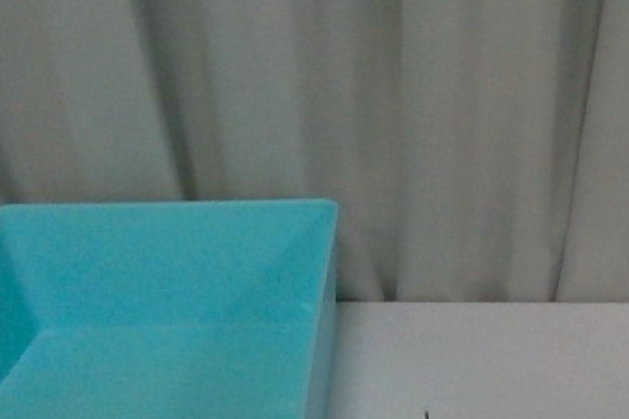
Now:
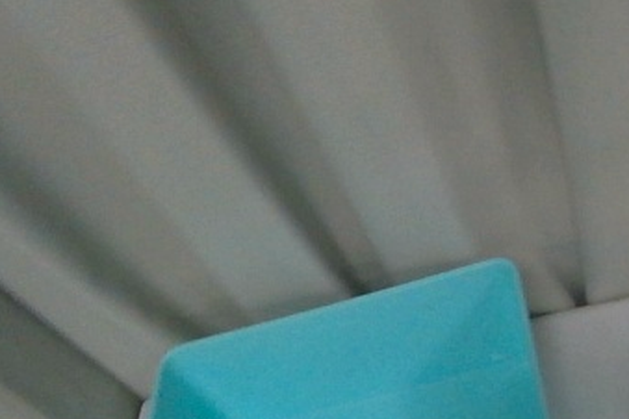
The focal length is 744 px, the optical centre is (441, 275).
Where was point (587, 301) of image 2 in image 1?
[396, 296]
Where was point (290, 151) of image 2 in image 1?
[177, 51]
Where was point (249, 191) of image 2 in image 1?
[132, 65]
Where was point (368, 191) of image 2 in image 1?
[230, 104]
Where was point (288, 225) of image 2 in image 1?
[155, 113]
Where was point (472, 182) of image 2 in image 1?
[317, 125]
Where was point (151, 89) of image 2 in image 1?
out of view
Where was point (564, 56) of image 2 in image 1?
[406, 20]
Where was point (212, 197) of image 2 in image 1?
[99, 63]
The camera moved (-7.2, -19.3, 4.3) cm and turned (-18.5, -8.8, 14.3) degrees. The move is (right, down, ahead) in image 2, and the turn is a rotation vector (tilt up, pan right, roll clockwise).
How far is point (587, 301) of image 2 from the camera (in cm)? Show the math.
Match in image 1: (396, 296)
Lens distortion: small
With the camera's turn undone = (396, 296) rotated by (18.5, 8.8, -14.3) degrees = (487, 48)
Parallax in y = 48 - 301 = -253 px
Pixels from centre = 48 - 275 = -227 px
Depth = (focal length * move down - pixels from centre * move ahead) / parallax = (744 * (-19.3) - (-227) * 4.3) / (-253) = (-14359.2 - (-976.1)) / (-253) = -13383.1 / (-253) = 52.9 cm
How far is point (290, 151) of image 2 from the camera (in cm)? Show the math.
Match in image 1: (177, 51)
Lens distortion: small
With the camera's turn undone = (177, 51) rotated by (18.5, 8.8, -14.3) degrees = (188, -156)
Parallax in y = -156 - 151 = -307 px
Pixels from centre = -156 - 275 = -431 px
Depth = (focal length * move down - pixels from centre * move ahead) / parallax = (744 * (-19.3) - (-431) * 4.3) / (-307) = (-14359.2 - (-1853.3)) / (-307) = -12505.9 / (-307) = 40.7 cm
